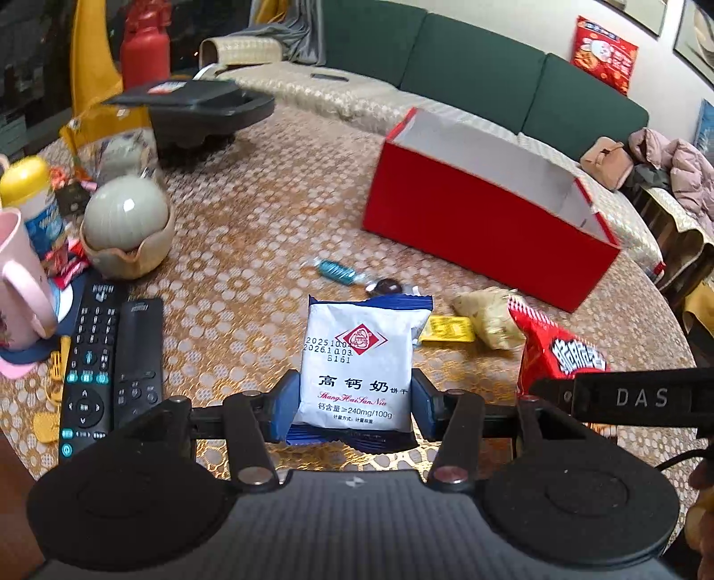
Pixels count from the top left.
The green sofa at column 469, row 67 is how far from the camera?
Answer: It's 1239 mm away.
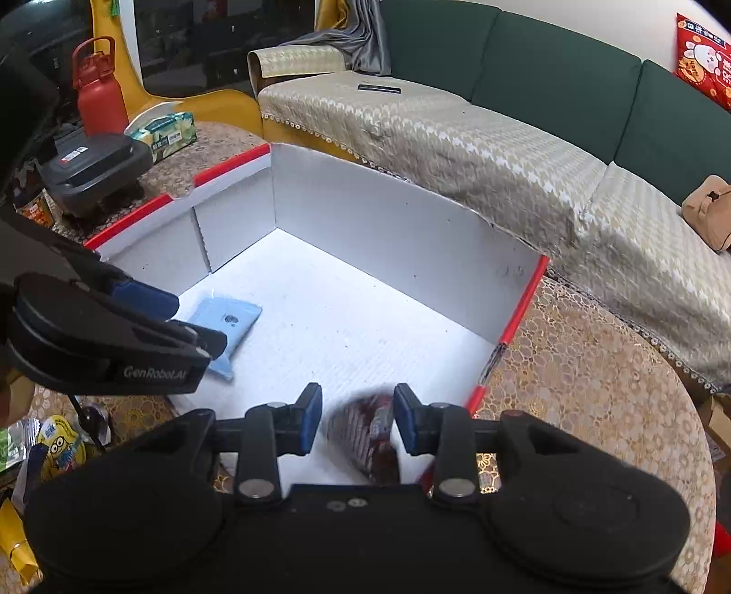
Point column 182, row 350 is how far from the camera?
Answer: It's 118 mm away.
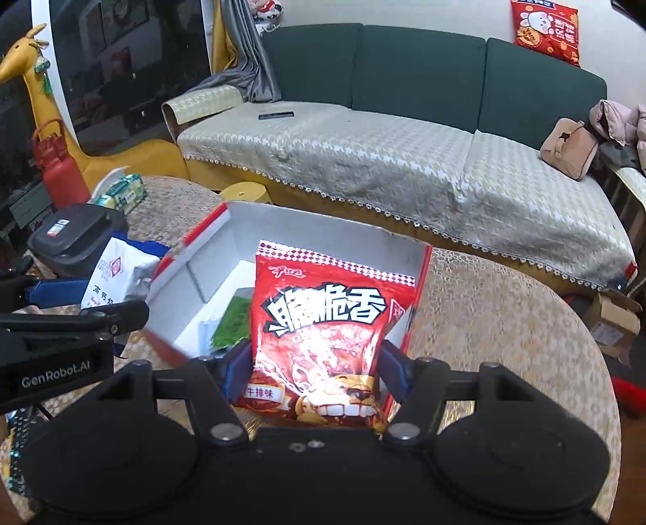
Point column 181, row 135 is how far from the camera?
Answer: It's 1254 mm away.
